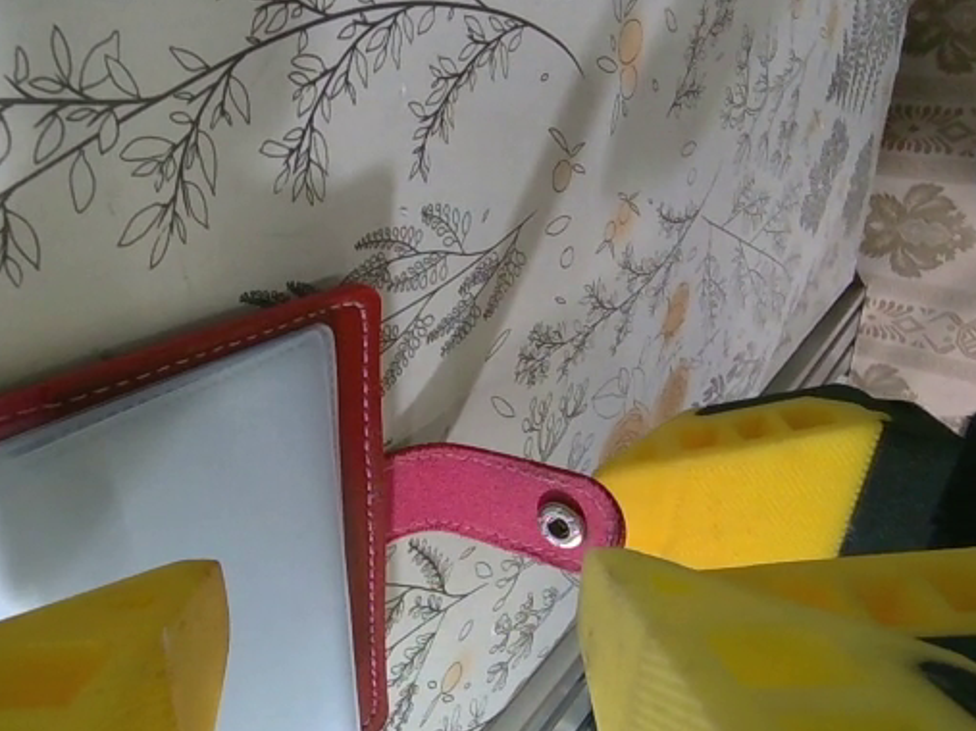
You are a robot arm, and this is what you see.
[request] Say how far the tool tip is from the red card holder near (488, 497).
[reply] ~5.8 cm
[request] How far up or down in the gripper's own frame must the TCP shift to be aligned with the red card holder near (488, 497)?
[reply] down by 2.6 cm
